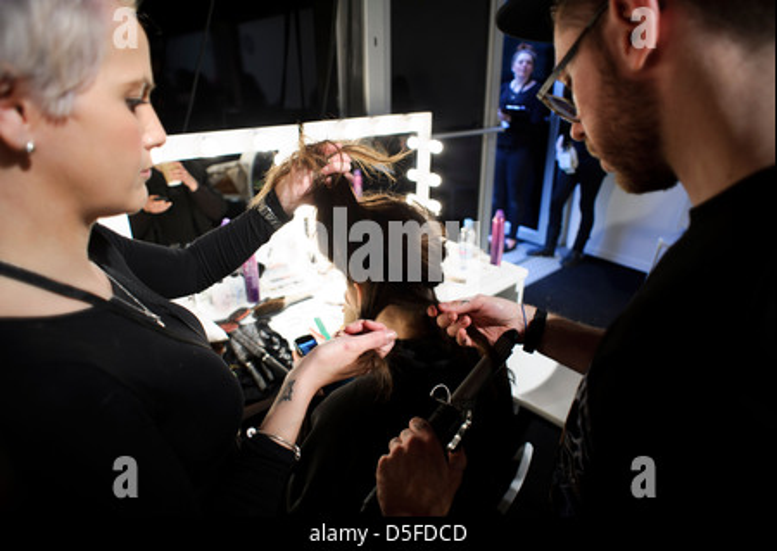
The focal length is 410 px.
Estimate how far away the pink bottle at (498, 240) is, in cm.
206.4
